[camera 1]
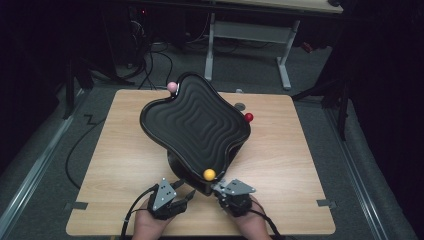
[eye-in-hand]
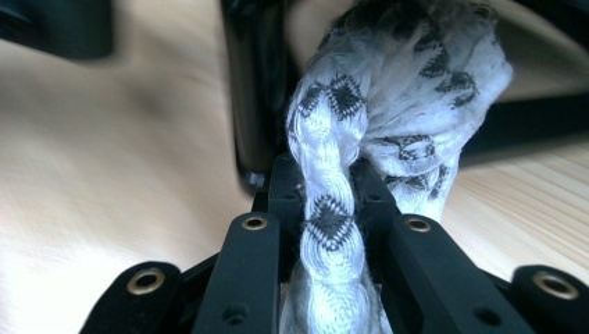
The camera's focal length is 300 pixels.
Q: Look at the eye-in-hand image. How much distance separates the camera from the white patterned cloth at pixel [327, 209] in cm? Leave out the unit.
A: 7.4
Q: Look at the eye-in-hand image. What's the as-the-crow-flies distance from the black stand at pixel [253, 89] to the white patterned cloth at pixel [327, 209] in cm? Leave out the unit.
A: 4.0
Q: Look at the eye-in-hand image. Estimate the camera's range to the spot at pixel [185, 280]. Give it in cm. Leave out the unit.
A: 6.4
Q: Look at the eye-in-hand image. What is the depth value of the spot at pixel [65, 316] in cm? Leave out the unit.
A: 9.7
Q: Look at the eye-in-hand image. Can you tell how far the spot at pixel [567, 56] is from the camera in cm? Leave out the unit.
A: 18.7
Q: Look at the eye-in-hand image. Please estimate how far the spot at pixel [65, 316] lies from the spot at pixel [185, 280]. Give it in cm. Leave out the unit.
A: 6.6
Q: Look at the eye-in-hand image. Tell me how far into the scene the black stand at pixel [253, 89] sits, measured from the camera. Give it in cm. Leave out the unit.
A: 8.7
